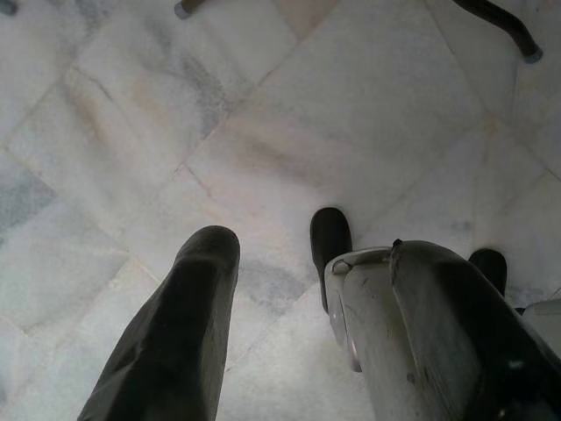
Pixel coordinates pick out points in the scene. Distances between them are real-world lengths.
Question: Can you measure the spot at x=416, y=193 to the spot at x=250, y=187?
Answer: A string stretched from the spot at x=416, y=193 to the spot at x=250, y=187 would measure 30.3 centimeters.

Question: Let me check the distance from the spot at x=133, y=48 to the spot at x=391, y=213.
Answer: The real-world distance between the spot at x=133, y=48 and the spot at x=391, y=213 is approximately 56.5 centimeters.

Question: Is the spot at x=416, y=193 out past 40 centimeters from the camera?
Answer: Yes

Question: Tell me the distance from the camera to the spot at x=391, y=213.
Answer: The depth of the spot at x=391, y=213 is 64.4 centimeters.

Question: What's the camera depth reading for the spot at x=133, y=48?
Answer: In camera coordinates, the spot at x=133, y=48 has a depth of 65.2 centimeters.

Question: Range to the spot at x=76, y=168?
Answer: In this image, the depth of the spot at x=76, y=168 is roughly 66.3 centimeters.

